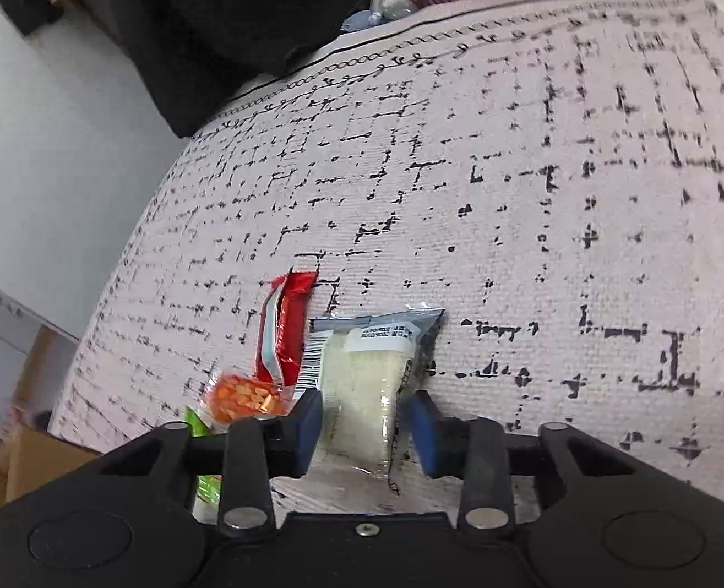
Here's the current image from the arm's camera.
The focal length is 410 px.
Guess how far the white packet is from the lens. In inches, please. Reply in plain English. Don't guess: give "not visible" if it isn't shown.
The white packet lies at roughly 5 inches from the camera.
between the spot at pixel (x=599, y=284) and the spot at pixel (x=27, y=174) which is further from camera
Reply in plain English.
Between the spot at pixel (x=27, y=174) and the spot at pixel (x=599, y=284), the one that lies farther from the camera is the spot at pixel (x=27, y=174).
